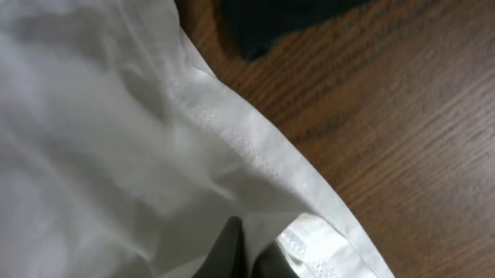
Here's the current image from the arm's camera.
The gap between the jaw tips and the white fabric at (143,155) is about seven centimetres.
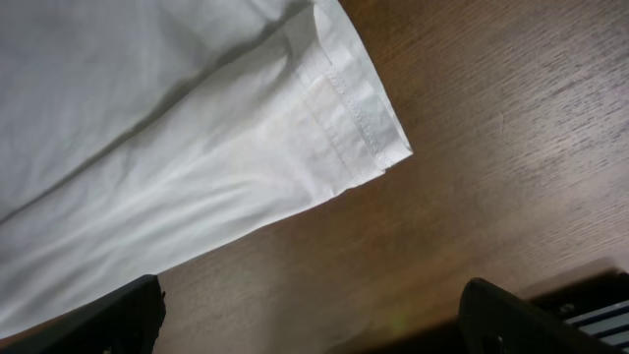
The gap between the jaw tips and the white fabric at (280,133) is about fifteen centimetres.
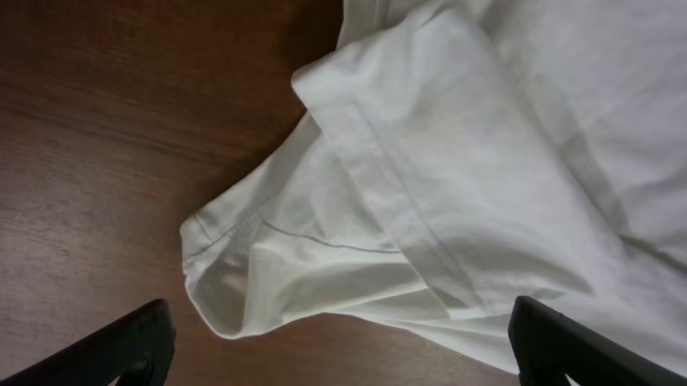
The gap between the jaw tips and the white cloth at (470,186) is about eleven centimetres.
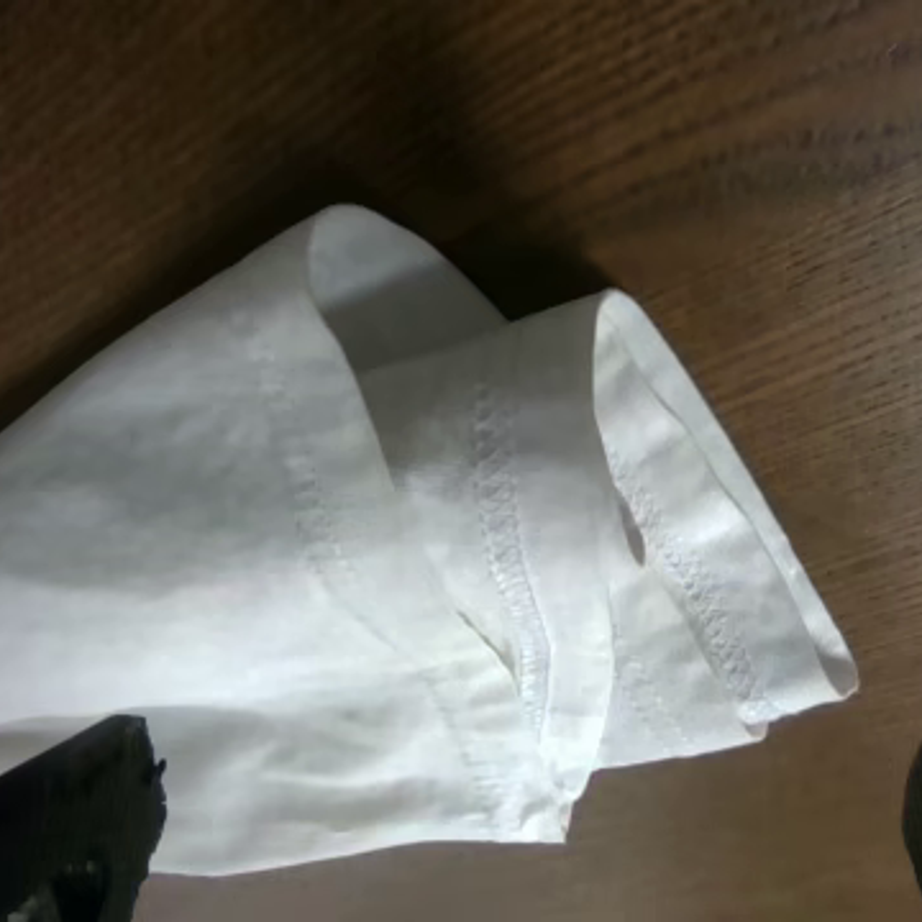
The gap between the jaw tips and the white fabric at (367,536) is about seven centimetres.
